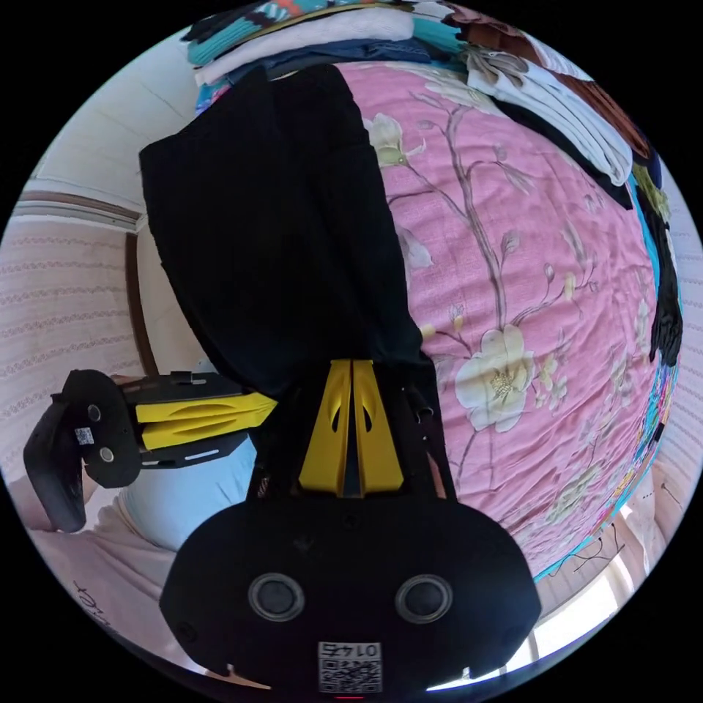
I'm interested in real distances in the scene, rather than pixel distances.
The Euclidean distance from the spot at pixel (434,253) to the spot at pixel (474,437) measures 188 mm.
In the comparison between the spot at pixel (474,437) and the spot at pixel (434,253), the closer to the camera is the spot at pixel (434,253).
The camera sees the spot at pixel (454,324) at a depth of 167 mm.
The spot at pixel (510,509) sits 220 mm from the camera.
